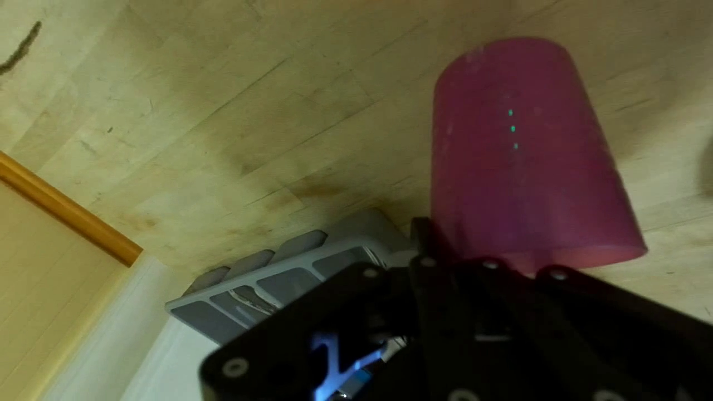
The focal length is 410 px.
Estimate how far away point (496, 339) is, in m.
0.098
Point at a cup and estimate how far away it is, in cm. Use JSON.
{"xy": [529, 156], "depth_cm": 13.7}
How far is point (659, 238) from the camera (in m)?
0.255
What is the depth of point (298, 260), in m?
0.281
